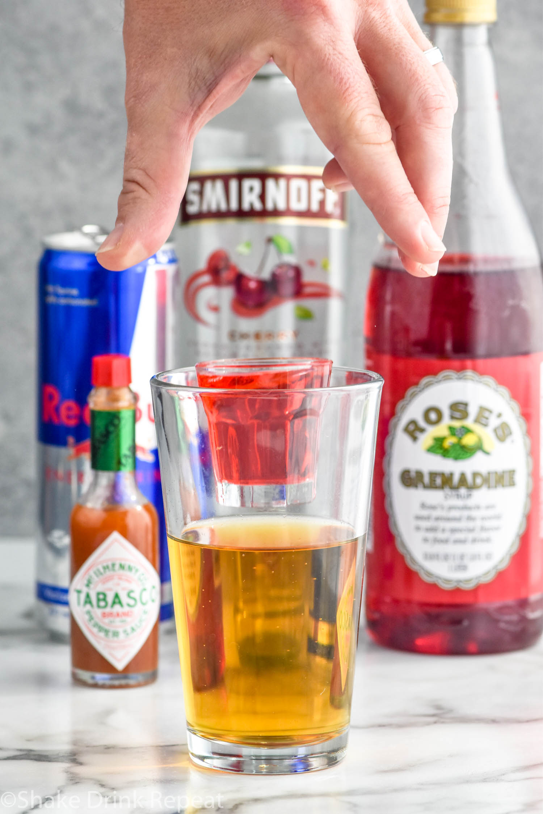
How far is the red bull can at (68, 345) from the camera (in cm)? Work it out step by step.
Endpoints: (75, 231), (68, 635)
Actual size ~ 17.8 cm
Size in the image = sqrt((75 - 68)**2 + (635 - 231)**2) = 404 px
Focal length ~ 2130 px
Depth = focal length * actual size / size in the image = 2130 * 17.8 / 404 = 93.8 cm
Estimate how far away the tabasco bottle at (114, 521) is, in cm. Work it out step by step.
Endpoints: (114, 353), (114, 688)
Actual size ~ 14.1 cm
Size in the image = 688 - 353 = 335 px
Depth = focal length * actual size / size in the image = 2130 * 14.1 / 335 = 89.7 cm
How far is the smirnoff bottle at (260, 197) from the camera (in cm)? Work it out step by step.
Endpoints: (266, 65), (264, 356)
Actual size ~ 14.1 cm
Size in the image = sqrt((266 - 264)**2 + (356 - 65)**2) = 291 px
Depth = focal length * actual size / size in the image = 2130 * 14.1 / 291 = 103.2 cm
